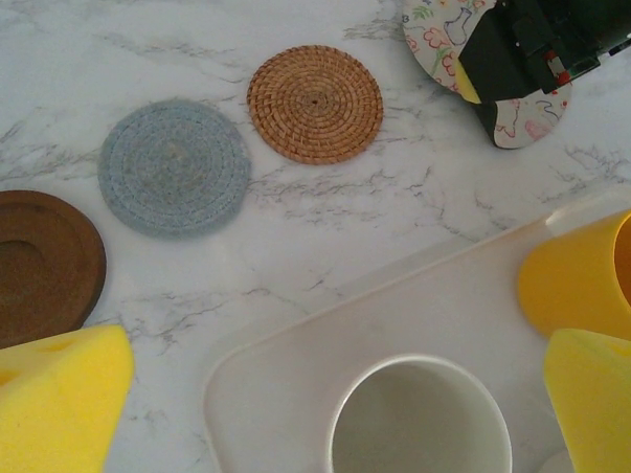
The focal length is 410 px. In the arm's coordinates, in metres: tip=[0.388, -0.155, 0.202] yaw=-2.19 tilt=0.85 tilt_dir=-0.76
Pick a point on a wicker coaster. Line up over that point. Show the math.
Wicker coaster: at (313, 105)
Where the gripper would land: (295, 355)
Offset right in the image ≈ 0.007 m
Offset up in the image ≈ 0.189 m
Image right, in the arm's axes = (cos(yaw), sin(yaw)) = (cos(-2.19), sin(-2.19)) = (-0.580, -0.814)
Image up, in the arm's axes = (-sin(yaw), cos(yaw)) = (0.814, -0.580)
Move = offset right × image right + offset up × image up = 0.007 × (-0.580, -0.814) + 0.189 × (0.814, -0.580) = (0.150, -0.115) m
New position = tip + move = (0.388, -0.155) + (0.150, -0.115) = (0.538, -0.270) m
Distance to move = √(0.150² + (-0.115)²) = 0.189 m
Lined up to begin with (within 0.02 m)? 0.189 ≥ 0.02, so no
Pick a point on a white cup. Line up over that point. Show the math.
White cup: at (419, 424)
Where the gripper would land: (295, 355)
Offset right in the image ≈ 0.075 m
Offset up in the image ≈ -0.038 m
Image right, in the arm's axes = (cos(yaw), sin(yaw)) = (cos(-2.19), sin(-2.19)) = (-0.580, -0.814)
Image up, in the arm's axes = (-sin(yaw), cos(yaw)) = (0.814, -0.580)
Move = offset right × image right + offset up × image up = 0.075 × (-0.580, -0.814) + (-0.038) × (0.814, -0.580) = (-0.074, -0.039) m
New position = tip + move = (0.388, -0.155) + (-0.074, -0.039) = (0.314, -0.194) m
Distance to move = √((-0.074)² + (-0.039)²) = 0.084 m
Lined up to begin with (within 0.02 m)? 0.084 ≥ 0.02, so no
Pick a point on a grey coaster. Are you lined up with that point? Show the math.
Grey coaster: at (174, 167)
Where the gripper would land: (295, 355)
Offset right in the image ≈ -0.093 m
Offset up in the image ≈ 0.127 m
Image right, in the arm's axes = (cos(yaw), sin(yaw)) = (cos(-2.19), sin(-2.19)) = (-0.580, -0.814)
Image up, in the arm's axes = (-sin(yaw), cos(yaw)) = (0.814, -0.580)
Move = offset right × image right + offset up × image up = -0.093 × (-0.580, -0.814) + 0.127 × (0.814, -0.580) = (0.157, 0.002) m
New position = tip + move = (0.388, -0.155) + (0.157, 0.002) = (0.545, -0.153) m
Distance to move = √(0.157² + 0.002²) = 0.157 m
Lined up (within 0.02 m)? 0.157 ≥ 0.02, so no
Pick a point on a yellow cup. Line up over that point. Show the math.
Yellow cup: at (598, 276)
Where the gripper would land: (295, 355)
Offset right in the image ≈ 0.157 m
Offset up in the image ≈ 0.042 m
Image right, in the arm's axes = (cos(yaw), sin(yaw)) = (cos(-2.19), sin(-2.19)) = (-0.580, -0.814)
Image up, in the arm's axes = (-sin(yaw), cos(yaw)) = (0.814, -0.580)
Move = offset right × image right + offset up × image up = 0.157 × (-0.580, -0.814) + 0.042 × (0.814, -0.580) = (-0.057, -0.152) m
New position = tip + move = (0.388, -0.155) + (-0.057, -0.152) = (0.331, -0.307) m
Distance to move = √((-0.057)² + (-0.152)²) = 0.162 m
Lined up to begin with (within 0.02 m)? 0.162 ≥ 0.02, so no
